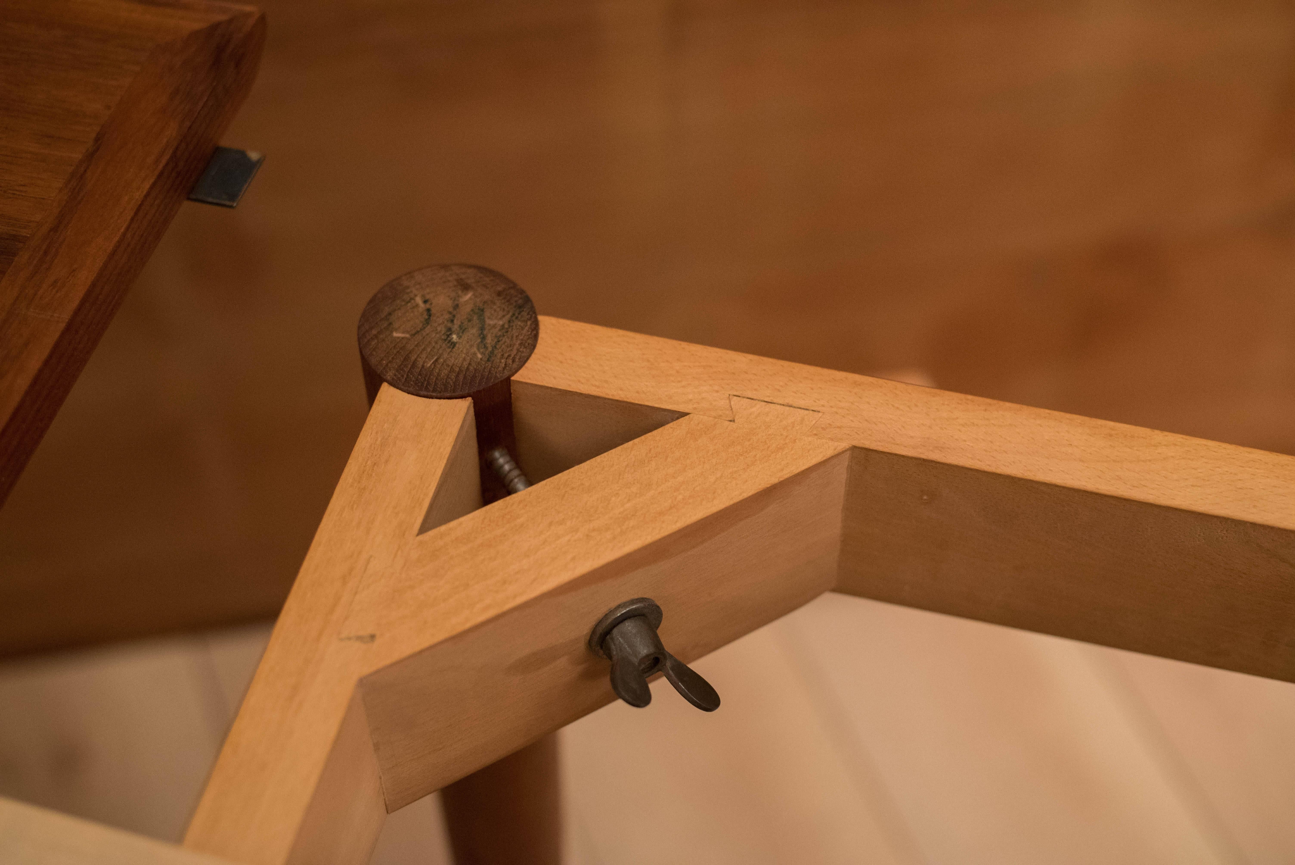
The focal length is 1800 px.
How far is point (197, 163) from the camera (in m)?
0.438
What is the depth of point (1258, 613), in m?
0.396
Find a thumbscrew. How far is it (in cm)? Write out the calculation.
Pixel: (645, 655)
Opposite edges: (602, 616), (712, 711)
Apparent size = sqrt((712 - 602)^2 + (711 - 616)^2) = 145 px
Actual size: about 3.0 cm
Depth = focal length * actual size / apparent size = 1800 * 3.0 / 145 = 37.2 cm
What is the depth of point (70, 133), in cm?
42.0
